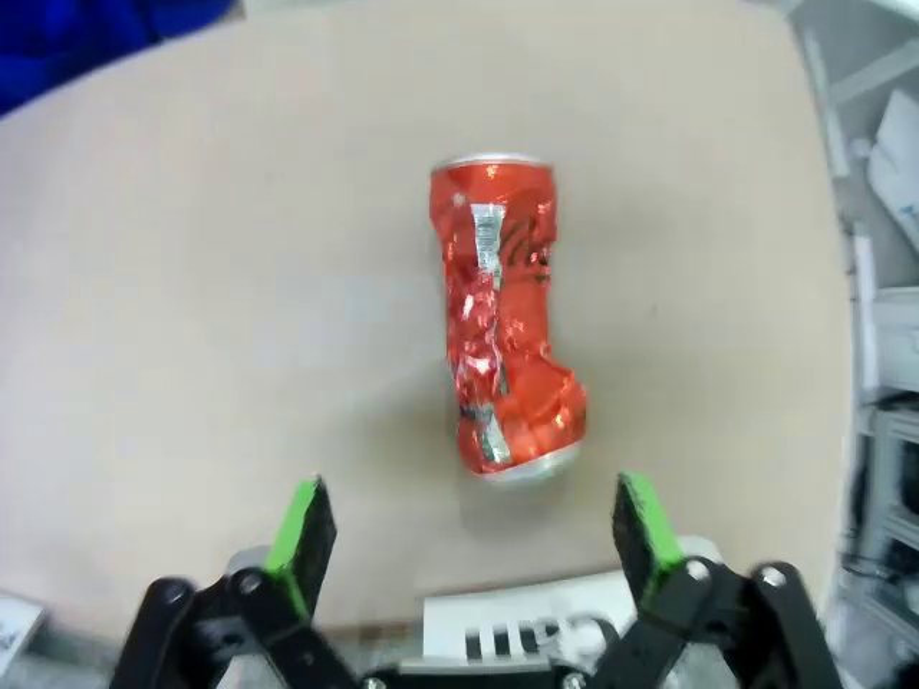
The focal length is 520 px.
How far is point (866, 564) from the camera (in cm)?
106.7
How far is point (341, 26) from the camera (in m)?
0.226
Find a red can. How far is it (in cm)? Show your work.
Pixel: (521, 401)
Edges: (489, 154), (528, 477)
Apparent size = √((528 − 489)² + (477 − 154)²) = 325 px
Physical size ≈ 12.6 cm
Distance = focal length × physical size ÷ apparent size = 520 × 12.6 ÷ 325 = 20.2 cm
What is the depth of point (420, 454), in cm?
24.1
